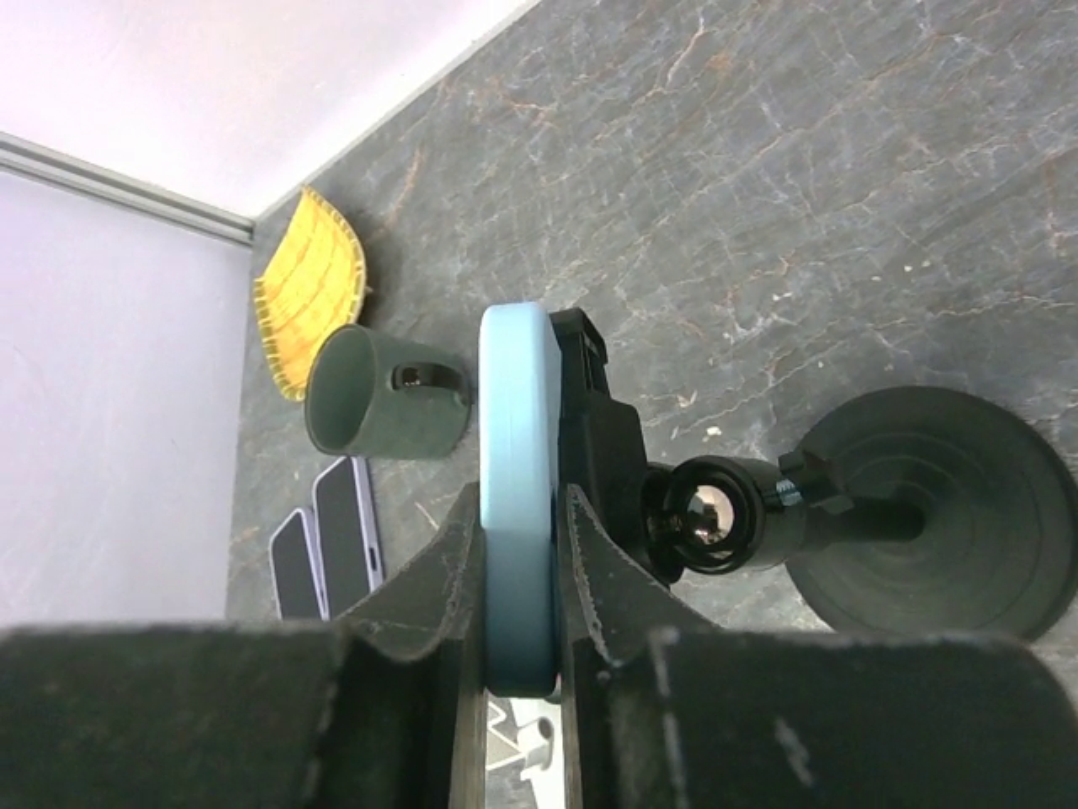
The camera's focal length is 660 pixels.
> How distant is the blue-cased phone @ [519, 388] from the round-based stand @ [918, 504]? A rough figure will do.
Roughly 214 millimetres
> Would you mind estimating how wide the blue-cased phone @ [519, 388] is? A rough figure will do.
Roughly 13 millimetres
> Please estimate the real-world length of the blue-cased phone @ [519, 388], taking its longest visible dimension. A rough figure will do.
Roughly 71 millimetres
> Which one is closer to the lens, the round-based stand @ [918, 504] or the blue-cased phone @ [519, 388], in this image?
The blue-cased phone
